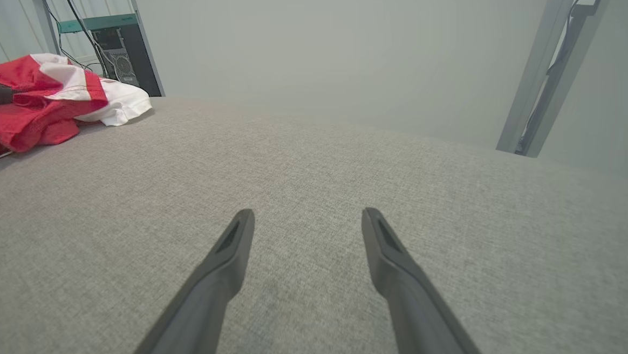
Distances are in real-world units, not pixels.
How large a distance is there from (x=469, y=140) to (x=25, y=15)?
100.96 inches

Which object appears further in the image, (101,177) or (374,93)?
(374,93)

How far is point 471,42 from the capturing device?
17.40 inches

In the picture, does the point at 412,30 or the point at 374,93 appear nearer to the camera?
the point at 412,30

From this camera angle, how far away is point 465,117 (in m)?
0.50

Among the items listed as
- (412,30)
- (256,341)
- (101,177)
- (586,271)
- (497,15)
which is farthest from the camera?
(412,30)

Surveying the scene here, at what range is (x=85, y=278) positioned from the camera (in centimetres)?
11.7

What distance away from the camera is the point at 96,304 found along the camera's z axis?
106mm

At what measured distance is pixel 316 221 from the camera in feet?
0.48

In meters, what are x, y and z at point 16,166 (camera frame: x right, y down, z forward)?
(-0.279, -0.011, 0.228)

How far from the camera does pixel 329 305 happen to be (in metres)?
0.10

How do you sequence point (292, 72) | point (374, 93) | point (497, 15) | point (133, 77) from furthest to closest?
point (133, 77) → point (292, 72) → point (374, 93) → point (497, 15)

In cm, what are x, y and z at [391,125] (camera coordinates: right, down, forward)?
(16.0, -10.6, 56.6)

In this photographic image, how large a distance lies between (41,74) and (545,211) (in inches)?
17.06

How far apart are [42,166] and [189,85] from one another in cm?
65.6

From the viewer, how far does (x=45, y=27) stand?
1216mm

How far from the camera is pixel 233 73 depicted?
702mm

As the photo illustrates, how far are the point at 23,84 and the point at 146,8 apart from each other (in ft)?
2.11

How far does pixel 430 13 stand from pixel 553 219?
42.4 centimetres

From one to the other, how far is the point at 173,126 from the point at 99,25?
4.364 feet

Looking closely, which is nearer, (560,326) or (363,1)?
(560,326)

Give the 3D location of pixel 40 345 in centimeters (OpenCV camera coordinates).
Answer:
(-10.9, 6.7, 9.2)

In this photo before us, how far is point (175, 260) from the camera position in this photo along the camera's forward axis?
125mm
